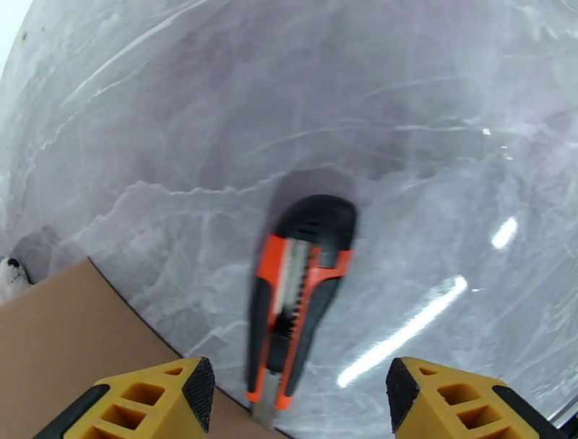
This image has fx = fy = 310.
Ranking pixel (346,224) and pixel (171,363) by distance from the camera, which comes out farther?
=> pixel (346,224)
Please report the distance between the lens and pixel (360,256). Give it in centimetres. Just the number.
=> 14.8
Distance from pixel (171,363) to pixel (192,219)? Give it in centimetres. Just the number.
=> 9.6
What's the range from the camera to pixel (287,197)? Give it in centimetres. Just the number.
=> 14.8
